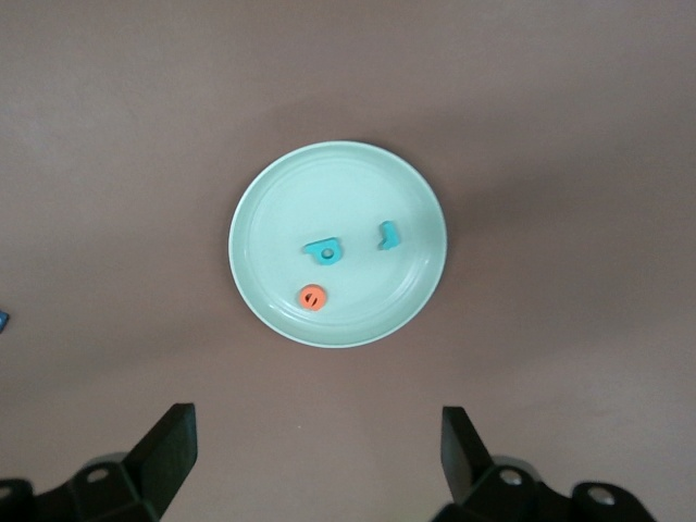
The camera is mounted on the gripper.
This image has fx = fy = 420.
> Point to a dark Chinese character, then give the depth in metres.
Not in frame.
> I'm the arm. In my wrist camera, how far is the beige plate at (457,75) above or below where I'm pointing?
No beige plate in this image.
> Looking down the gripper's axis, how far ahead of the tips is the plate?
0.212 m.
